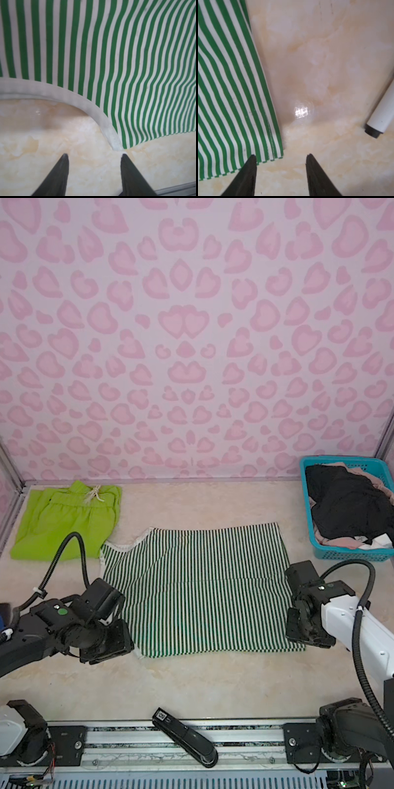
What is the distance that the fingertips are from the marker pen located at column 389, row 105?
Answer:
It measures 12.1 centimetres.
